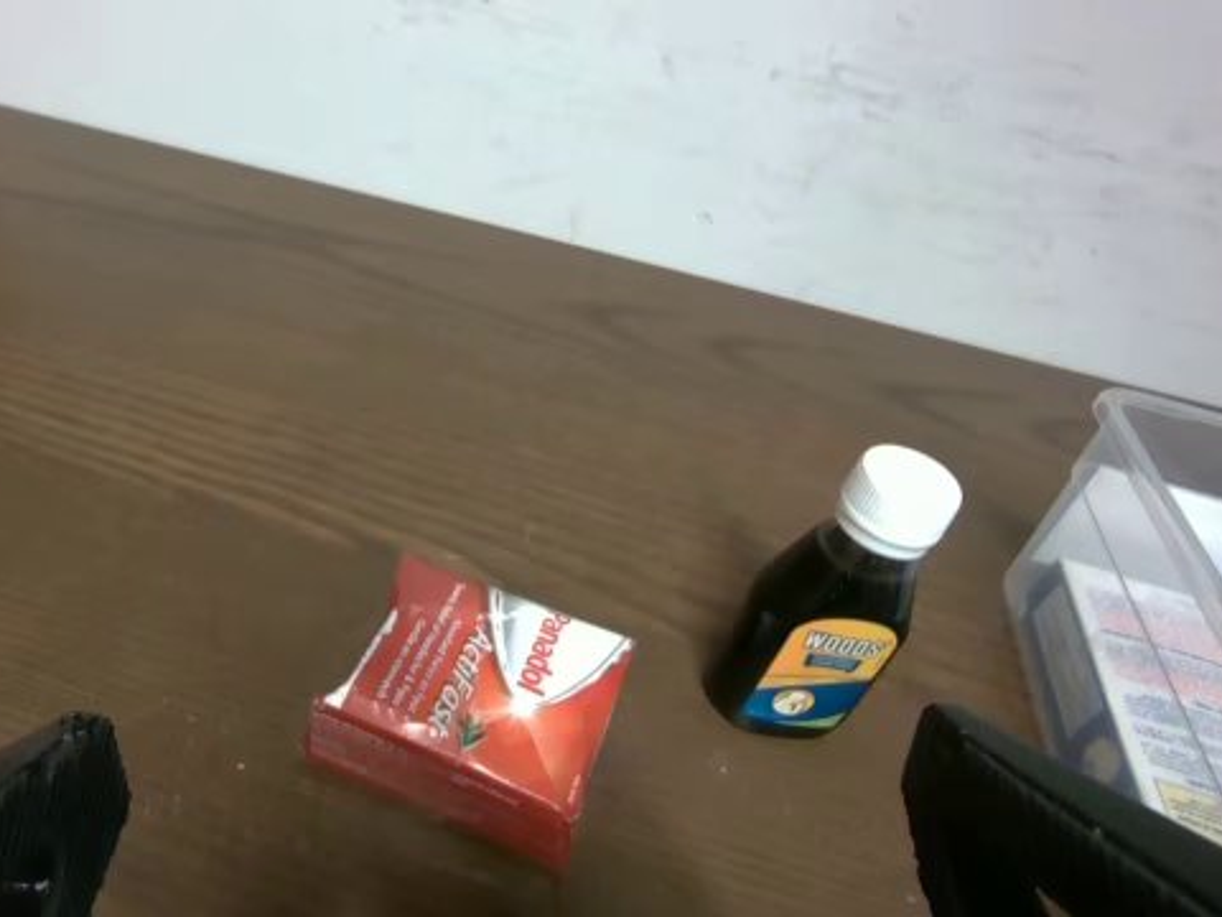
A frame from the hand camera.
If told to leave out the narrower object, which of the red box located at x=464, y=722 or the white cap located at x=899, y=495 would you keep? the red box
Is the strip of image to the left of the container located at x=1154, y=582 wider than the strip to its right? yes
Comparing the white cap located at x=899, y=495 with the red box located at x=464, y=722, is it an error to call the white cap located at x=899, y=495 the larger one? yes
